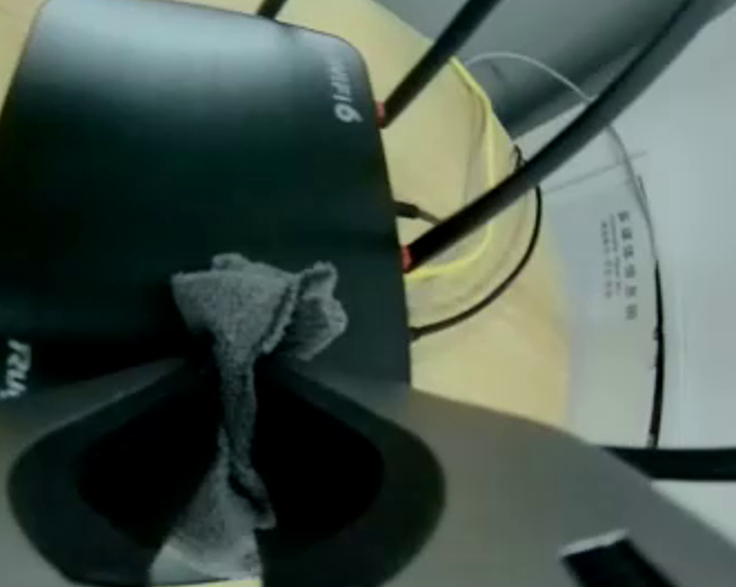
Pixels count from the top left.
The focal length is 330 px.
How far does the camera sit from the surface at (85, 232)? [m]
Roughly 0.085 m.
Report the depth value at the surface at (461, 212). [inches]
6.0 in, roughly.
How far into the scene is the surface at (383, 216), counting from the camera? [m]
It's 0.159 m away.
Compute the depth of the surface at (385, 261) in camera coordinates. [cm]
About 15.8 cm.
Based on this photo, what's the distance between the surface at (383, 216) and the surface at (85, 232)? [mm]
I'd say 127 mm.
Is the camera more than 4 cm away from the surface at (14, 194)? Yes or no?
Yes.
